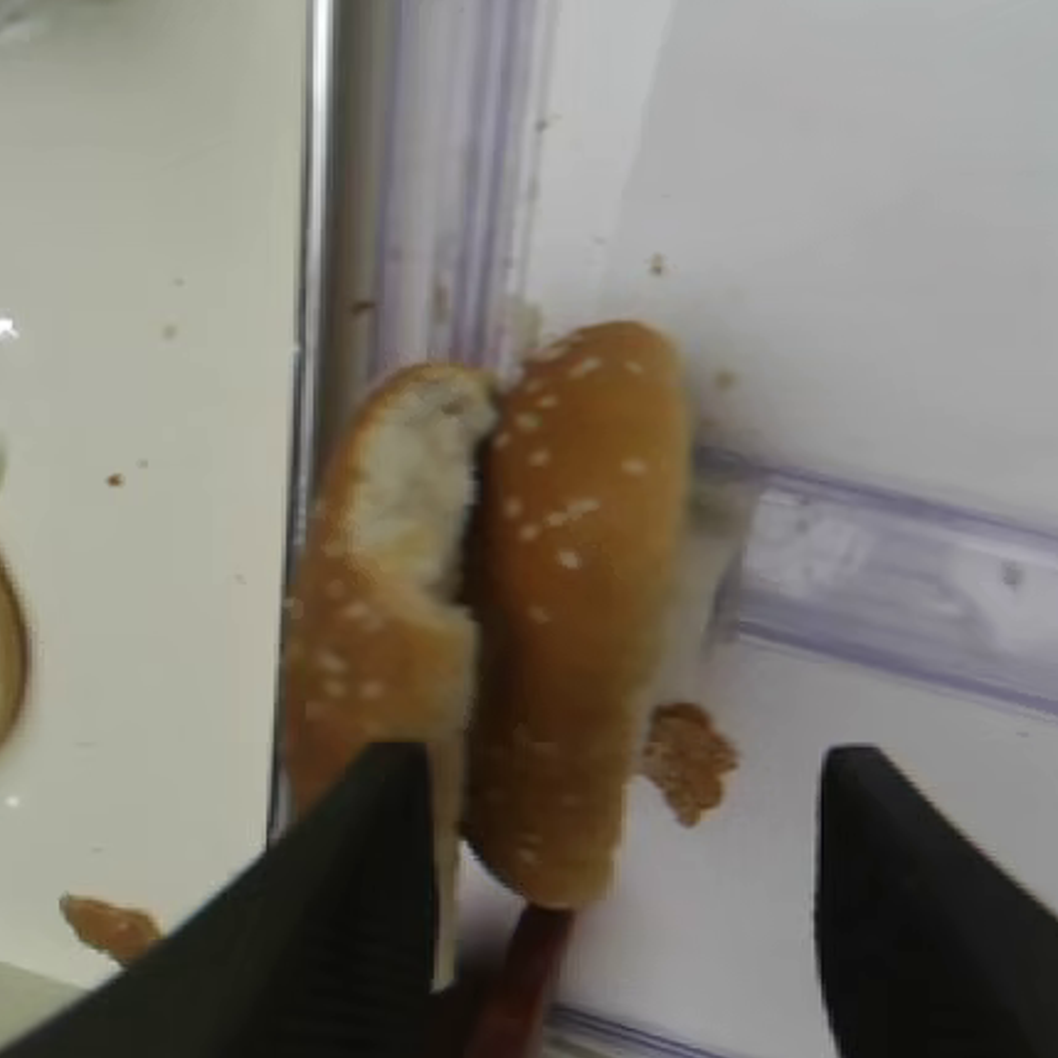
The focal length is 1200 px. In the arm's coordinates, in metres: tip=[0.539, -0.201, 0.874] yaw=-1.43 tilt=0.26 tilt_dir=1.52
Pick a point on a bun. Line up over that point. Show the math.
Bun: at (580, 519)
Where the gripper would land: (747, 564)
Error right in the image ≈ -0.013 m
Error up in the image ≈ 0.023 m
Image right, in the arm's axes = (cos(yaw), sin(yaw)) = (cos(-1.43), sin(-1.43)) = (0.140, -0.990)
Image up, in the arm's axes = (-sin(yaw), cos(yaw)) = (0.990, 0.140)
Move = error right × image right + error up × image up = -0.013 × (0.140, -0.990) + 0.023 × (0.990, 0.140) = (0.021, 0.016) m
New position = tip + move = (0.539, -0.201) + (0.021, 0.016) = (0.560, -0.185) m
Distance to move = √(0.021² + 0.016²) = 0.026 m
Lined up already (within 0.02 m)? 0.026 ≥ 0.02, so no
